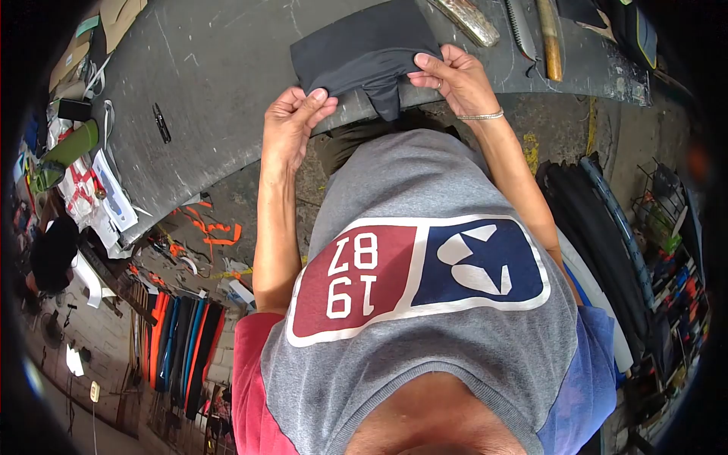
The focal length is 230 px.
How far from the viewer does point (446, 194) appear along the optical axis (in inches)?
8.94

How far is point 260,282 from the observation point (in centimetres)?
33.8

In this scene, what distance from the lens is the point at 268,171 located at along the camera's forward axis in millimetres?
280

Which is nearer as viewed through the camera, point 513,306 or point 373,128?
point 513,306

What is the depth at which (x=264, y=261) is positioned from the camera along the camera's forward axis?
0.329m

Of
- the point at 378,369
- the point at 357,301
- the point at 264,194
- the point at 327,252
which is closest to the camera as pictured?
the point at 378,369

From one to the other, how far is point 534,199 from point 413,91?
24.3 cm

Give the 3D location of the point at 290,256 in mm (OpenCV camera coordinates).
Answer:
(-121, 29, 347)

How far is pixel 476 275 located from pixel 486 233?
0.053 m

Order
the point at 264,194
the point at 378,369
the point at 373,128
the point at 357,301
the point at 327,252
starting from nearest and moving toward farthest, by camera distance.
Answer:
the point at 378,369 < the point at 357,301 < the point at 327,252 < the point at 264,194 < the point at 373,128

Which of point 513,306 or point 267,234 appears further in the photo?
point 267,234

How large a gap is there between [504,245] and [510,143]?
6.24 inches

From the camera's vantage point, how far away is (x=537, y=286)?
6.19 inches

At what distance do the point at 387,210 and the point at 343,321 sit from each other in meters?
0.110

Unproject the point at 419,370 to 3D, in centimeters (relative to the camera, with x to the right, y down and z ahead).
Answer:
(3.5, 9.1, 13.9)

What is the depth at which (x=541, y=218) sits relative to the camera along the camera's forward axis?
272 millimetres

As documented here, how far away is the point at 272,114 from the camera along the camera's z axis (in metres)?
0.262

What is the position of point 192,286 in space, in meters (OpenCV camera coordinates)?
(-2.326, 0.636, 2.394)

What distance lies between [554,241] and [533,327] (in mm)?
220

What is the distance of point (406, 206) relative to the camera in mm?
222

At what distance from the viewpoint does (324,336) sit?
0.165m

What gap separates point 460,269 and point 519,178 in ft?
0.660
